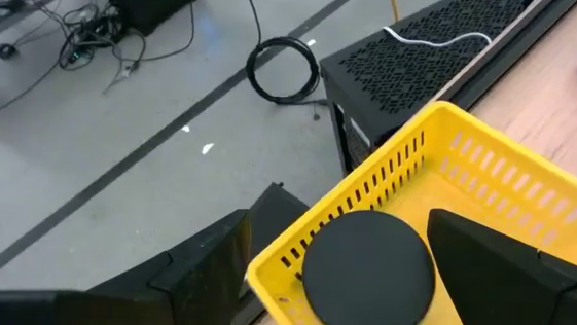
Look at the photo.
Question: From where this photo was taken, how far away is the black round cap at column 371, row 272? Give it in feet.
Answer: It's 0.4 ft away.

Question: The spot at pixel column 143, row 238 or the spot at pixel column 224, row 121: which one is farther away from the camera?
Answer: The spot at pixel column 224, row 121, I'd say.

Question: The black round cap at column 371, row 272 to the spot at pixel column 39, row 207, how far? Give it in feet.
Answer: It's about 5.7 ft.

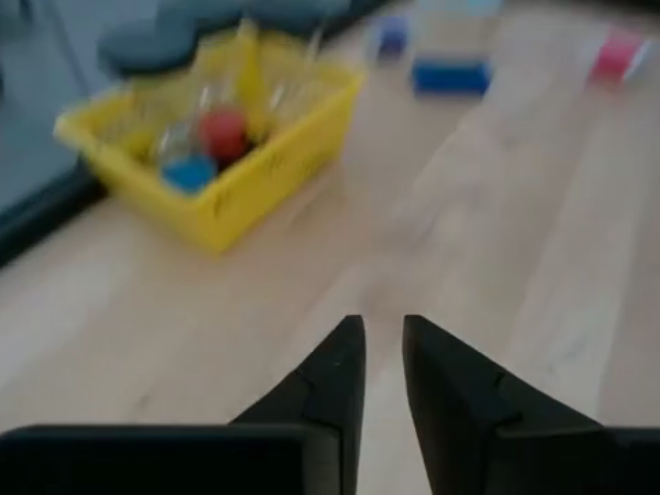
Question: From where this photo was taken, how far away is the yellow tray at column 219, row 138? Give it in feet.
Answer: It's 1.0 ft away.

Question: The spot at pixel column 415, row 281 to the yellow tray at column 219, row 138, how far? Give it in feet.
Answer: It's about 0.5 ft.

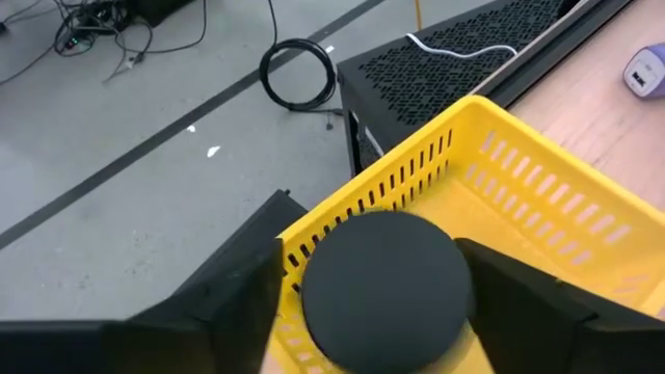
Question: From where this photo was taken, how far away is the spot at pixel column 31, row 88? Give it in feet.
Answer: It's 5.4 ft away.

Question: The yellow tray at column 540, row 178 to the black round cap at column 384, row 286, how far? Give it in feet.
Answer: It's about 0.4 ft.

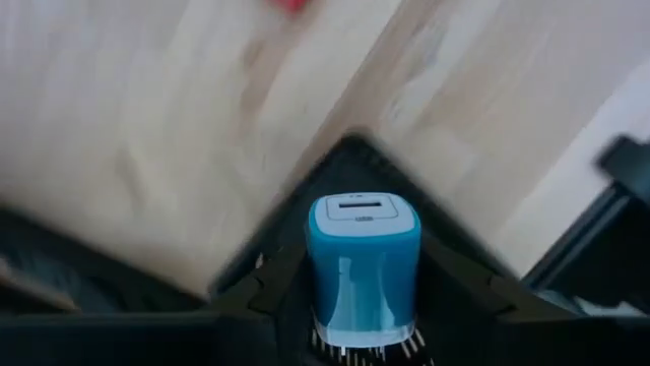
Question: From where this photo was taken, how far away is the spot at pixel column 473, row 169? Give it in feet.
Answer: It's 0.7 ft away.

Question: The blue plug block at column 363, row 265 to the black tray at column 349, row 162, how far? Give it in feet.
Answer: It's about 0.4 ft.

